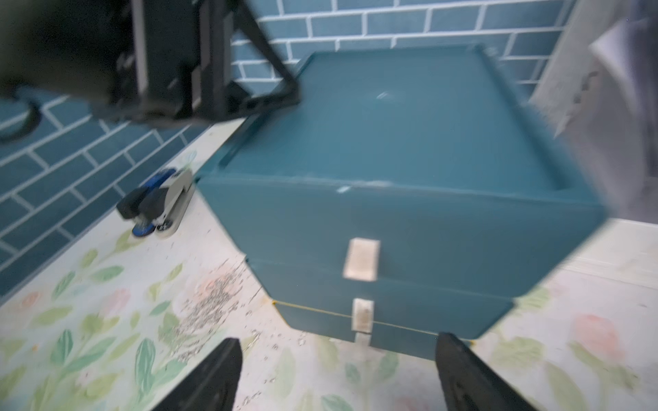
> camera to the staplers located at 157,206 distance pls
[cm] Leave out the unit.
39.5
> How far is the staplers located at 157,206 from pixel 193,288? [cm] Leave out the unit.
15.8
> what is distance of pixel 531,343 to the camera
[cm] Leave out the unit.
25.3
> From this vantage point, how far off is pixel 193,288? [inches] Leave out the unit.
13.4
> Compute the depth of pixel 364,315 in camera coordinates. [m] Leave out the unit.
0.173
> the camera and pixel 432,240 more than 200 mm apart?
Nope.
